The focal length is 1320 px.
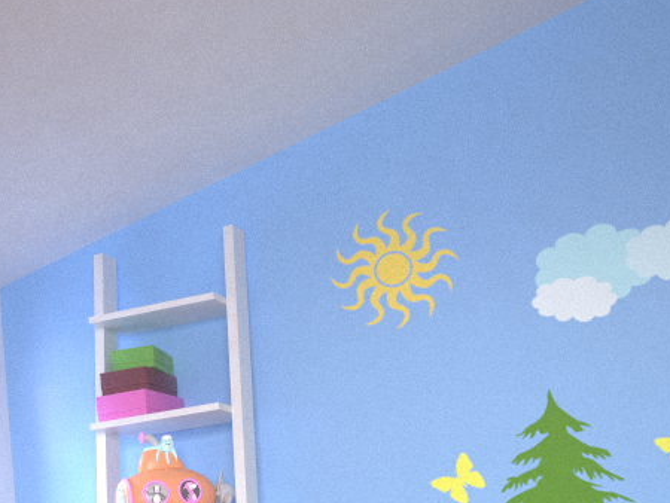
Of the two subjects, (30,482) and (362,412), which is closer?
(362,412)

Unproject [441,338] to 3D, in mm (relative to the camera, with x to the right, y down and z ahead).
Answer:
(250, 206, 3133)

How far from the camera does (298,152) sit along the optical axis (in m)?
3.35

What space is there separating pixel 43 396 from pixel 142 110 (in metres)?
0.93

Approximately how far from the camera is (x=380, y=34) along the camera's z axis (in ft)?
9.79

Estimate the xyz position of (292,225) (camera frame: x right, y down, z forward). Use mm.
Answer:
(-107, -64, 3312)

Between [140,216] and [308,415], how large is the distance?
2.31 ft

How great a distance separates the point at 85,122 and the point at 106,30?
352mm

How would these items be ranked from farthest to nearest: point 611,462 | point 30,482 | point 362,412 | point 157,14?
point 30,482 > point 362,412 > point 611,462 > point 157,14

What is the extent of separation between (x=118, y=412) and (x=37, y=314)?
0.52 metres

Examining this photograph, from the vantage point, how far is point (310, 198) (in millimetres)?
3313

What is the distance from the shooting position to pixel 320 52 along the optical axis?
2960mm

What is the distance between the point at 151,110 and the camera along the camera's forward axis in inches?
115

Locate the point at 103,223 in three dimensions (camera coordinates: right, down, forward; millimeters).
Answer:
(-598, -72, 3392)

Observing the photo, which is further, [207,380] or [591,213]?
[207,380]

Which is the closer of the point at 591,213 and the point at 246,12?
the point at 246,12

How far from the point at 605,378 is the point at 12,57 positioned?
1.47m

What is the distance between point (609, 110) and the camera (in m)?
3.13

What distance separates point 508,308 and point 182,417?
80 cm

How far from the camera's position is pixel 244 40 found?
9.15 feet

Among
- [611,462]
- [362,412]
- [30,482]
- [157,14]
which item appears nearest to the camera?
[157,14]

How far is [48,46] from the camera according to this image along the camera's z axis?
8.30 ft

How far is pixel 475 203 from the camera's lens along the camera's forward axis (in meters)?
3.18
